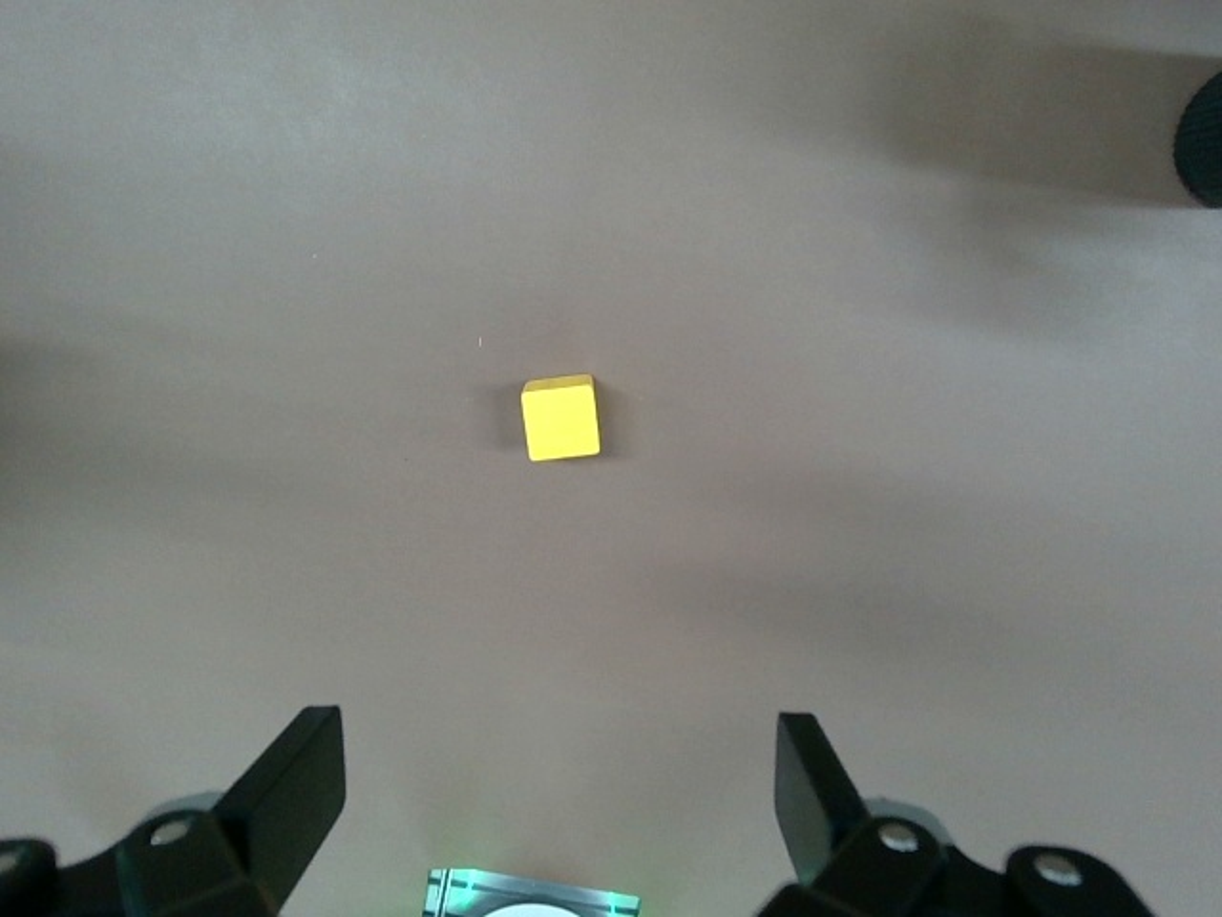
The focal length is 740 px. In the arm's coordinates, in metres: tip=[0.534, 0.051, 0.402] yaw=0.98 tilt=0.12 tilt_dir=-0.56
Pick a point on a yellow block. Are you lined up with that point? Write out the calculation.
Yellow block: pixel (558, 405)
Going straight down, the gripper lands at: (592, 426)
Error right in the image: about -0.022 m
Error up in the image: about 0.015 m
Image right, in the arm's axes = (cos(yaw), sin(yaw)) = (cos(0.98), sin(0.98)) = (0.557, 0.830)
Image up, in the arm's axes = (-sin(yaw), cos(yaw)) = (-0.830, 0.557)
Move = error right * image right + error up * image up = -0.022 * (0.557, 0.830) + 0.015 * (-0.830, 0.557) = (-0.025, -0.010) m
Target = tip + move = (0.534, 0.051) + (-0.025, -0.010) = (0.509, 0.041) m
Length of the move = sqrt((-0.025)^2 + (-0.010)^2) = 0.027 m
Lined up (within 0.02 m)? 0.027 >= 0.02, so no
